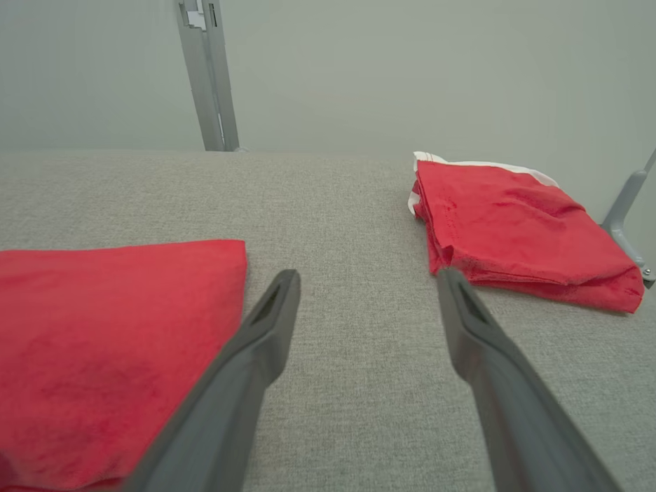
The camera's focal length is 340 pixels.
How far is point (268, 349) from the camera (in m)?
0.082
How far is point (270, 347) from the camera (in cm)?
8.3
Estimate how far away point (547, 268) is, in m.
0.252
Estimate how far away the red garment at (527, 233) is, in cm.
27.5
